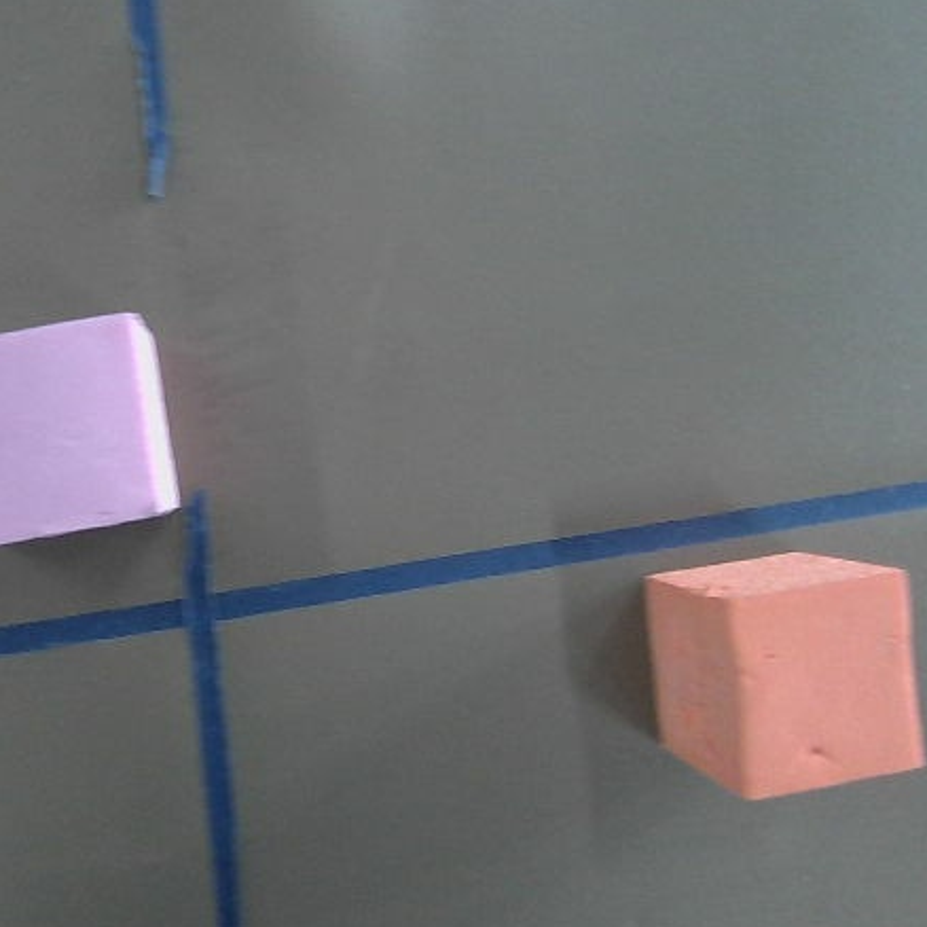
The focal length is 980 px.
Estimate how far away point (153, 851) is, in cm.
34.1
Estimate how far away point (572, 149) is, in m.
0.370
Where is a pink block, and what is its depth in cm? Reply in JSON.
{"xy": [45, 430], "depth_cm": 28.8}
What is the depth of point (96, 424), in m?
0.289
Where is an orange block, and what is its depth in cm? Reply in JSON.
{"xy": [784, 652], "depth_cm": 30.8}
